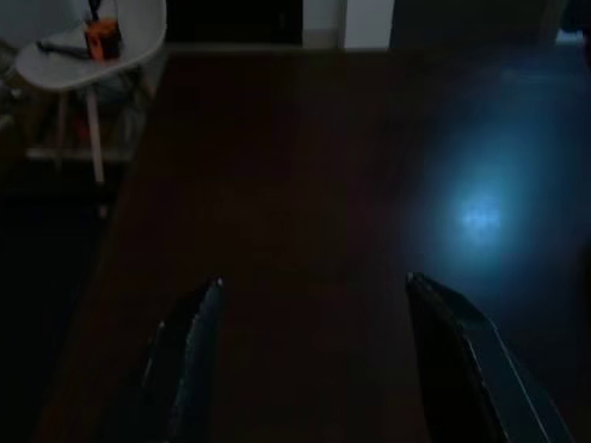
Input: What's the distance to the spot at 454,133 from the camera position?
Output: Approximately 0.391 m.
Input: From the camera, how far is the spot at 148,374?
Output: Approximately 0.075 m.
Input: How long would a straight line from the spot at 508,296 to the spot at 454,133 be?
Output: Approximately 0.175 m.
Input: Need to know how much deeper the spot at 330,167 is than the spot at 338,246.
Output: Approximately 0.064 m.
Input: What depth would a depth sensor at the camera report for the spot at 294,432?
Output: Approximately 0.192 m.
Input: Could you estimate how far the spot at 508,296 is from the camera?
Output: Approximately 0.255 m.
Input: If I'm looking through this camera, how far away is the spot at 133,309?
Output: Approximately 0.246 m.
